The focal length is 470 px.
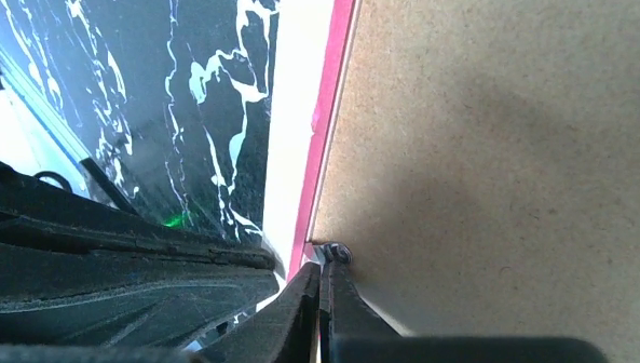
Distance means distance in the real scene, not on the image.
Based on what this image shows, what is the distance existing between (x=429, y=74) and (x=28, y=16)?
33.3 centimetres

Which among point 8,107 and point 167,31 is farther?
point 8,107

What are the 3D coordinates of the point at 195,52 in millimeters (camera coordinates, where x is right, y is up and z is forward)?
(-45, 47, 178)

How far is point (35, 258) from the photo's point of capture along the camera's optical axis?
0.376ft

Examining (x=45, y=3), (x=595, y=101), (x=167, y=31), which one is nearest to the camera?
(x=595, y=101)

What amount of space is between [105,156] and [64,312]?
0.258 metres

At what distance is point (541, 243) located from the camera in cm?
8.7

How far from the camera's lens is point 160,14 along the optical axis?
185mm

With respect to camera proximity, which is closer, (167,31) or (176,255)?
(176,255)

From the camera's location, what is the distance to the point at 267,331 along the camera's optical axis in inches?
3.39

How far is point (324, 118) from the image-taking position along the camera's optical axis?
0.391ft

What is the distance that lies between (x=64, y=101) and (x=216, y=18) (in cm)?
26.4

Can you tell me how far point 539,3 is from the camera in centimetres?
6.9

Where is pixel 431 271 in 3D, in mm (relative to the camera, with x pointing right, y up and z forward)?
(28, -23, 115)

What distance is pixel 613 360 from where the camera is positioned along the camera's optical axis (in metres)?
0.085

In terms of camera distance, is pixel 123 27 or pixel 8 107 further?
pixel 8 107

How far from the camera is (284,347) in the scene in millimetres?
79

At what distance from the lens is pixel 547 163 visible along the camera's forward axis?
0.258 ft

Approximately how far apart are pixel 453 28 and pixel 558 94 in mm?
21

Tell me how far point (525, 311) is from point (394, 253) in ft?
0.120

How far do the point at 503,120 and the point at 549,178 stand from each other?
1.3 centimetres

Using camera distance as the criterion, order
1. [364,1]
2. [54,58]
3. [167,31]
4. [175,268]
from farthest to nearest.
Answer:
[54,58]
[167,31]
[175,268]
[364,1]

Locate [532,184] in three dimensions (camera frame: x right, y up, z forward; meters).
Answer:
(0.038, -0.001, 0.083)
